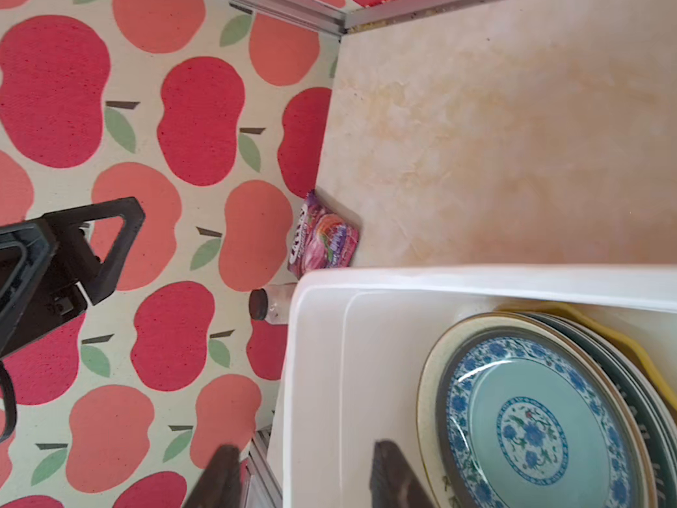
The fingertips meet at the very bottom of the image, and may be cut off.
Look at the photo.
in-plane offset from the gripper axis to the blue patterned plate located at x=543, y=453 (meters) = right by 0.166 / down by 0.176
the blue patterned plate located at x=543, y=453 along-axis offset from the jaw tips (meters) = 0.141
